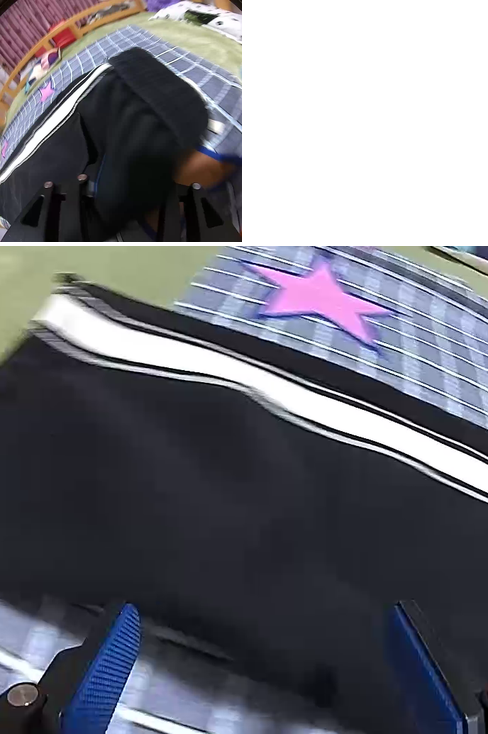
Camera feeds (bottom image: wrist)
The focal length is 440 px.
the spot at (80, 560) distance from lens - 0.183 metres
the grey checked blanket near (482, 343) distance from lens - 0.451 metres
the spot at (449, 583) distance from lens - 0.228 metres
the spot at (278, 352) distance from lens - 0.306 metres
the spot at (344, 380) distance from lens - 0.308 metres
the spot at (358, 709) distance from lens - 0.177 metres
